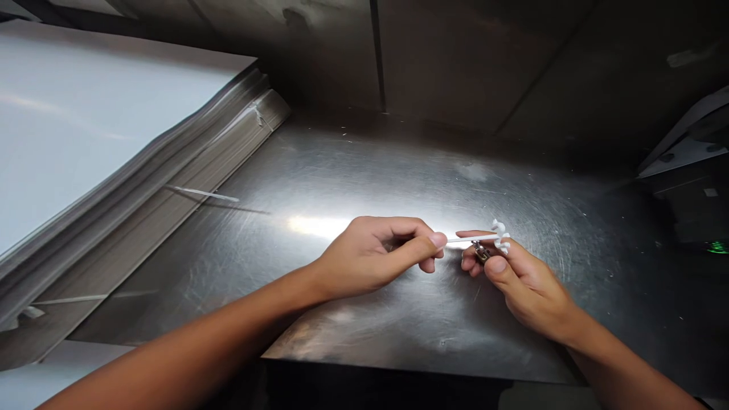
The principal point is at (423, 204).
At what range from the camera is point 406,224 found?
157 mm

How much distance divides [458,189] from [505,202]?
9.3 centimetres

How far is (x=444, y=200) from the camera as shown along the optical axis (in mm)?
309

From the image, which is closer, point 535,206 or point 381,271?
point 381,271

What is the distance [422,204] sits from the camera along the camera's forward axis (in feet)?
0.983

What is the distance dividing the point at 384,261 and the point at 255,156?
35.1 centimetres

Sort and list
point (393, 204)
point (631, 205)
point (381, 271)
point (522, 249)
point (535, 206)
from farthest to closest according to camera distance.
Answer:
point (631, 205), point (535, 206), point (393, 204), point (522, 249), point (381, 271)

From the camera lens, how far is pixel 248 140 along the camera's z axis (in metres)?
0.291

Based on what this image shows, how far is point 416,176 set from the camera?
12.89 inches

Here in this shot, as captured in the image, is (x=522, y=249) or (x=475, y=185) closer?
(x=522, y=249)

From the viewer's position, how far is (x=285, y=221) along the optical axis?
26.1cm

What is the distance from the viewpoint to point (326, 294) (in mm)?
143

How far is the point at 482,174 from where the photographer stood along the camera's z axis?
35.4 cm

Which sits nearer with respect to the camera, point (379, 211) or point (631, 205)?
point (379, 211)

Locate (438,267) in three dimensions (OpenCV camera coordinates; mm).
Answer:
(21, 119, 258)

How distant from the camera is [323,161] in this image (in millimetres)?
316

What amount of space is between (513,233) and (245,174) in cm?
45.2

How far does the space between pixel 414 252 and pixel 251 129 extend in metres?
0.372

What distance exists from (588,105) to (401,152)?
450 mm

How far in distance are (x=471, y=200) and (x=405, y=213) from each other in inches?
4.71

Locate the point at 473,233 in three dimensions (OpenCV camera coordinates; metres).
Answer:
(0.057, 0.044, 0.207)

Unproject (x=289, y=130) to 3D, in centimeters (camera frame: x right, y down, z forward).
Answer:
(-25.5, -18.8, 34.4)

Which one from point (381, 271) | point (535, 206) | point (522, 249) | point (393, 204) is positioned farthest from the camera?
point (535, 206)
